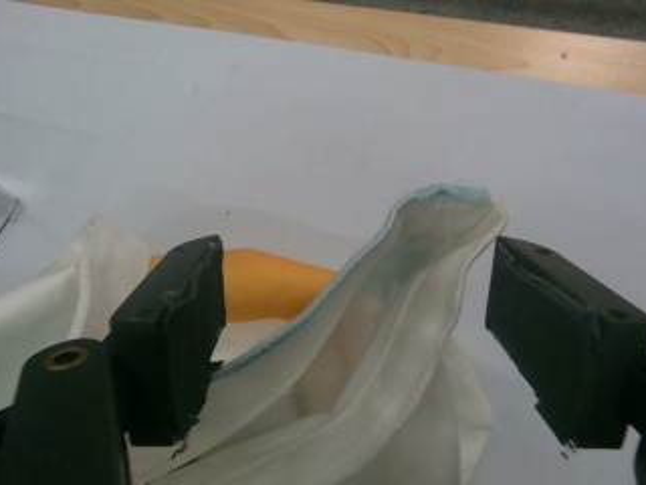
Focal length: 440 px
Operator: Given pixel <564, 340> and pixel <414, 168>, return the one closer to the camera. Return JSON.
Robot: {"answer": "pixel <564, 340>"}
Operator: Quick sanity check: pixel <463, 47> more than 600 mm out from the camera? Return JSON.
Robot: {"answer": false}
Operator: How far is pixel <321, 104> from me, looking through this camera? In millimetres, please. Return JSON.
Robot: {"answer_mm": 263}
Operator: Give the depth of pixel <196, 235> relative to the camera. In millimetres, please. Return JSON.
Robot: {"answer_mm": 241}
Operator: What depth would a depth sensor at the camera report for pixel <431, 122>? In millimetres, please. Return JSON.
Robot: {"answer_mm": 244}
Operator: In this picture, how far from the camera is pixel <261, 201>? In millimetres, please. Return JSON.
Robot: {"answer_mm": 243}
